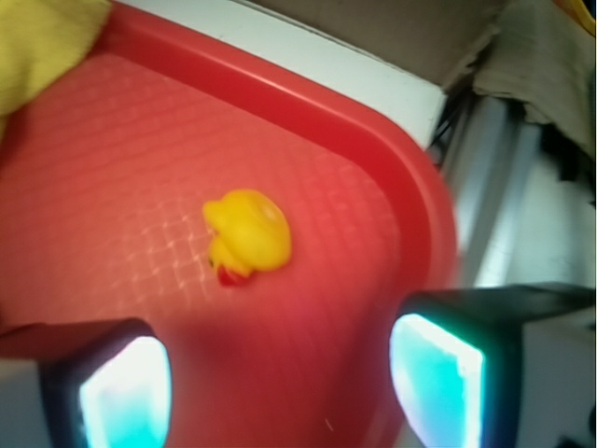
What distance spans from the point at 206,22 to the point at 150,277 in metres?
0.122

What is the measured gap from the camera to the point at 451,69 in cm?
13.7

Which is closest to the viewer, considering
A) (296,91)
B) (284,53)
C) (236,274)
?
(236,274)

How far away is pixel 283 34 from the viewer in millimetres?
144

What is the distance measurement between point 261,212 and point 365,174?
5.3 centimetres

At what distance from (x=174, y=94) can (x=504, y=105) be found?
148 mm

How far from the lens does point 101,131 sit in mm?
126

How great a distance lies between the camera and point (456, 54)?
13.1 centimetres

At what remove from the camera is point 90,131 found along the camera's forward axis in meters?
0.126

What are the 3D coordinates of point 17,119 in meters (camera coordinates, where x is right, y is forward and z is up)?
(-0.118, 0.125, 0.049)

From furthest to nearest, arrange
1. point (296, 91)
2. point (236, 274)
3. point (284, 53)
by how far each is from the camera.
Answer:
point (284, 53)
point (296, 91)
point (236, 274)

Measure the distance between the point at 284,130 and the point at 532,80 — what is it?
119 millimetres

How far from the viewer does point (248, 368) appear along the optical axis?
0.113 meters

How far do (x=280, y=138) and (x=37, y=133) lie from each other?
105 mm

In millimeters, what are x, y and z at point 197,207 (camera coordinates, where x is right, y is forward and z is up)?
(-34, 123, 8)

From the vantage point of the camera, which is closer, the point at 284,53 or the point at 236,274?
the point at 236,274

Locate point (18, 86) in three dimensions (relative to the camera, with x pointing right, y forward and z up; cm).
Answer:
(-11.5, 12.0, 6.2)

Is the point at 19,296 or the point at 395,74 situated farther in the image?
the point at 395,74

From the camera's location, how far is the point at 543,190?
143 millimetres

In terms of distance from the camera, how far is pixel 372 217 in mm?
126

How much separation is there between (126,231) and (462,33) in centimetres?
16.1

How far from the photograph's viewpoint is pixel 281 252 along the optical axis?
0.336ft

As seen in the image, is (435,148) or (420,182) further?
(435,148)
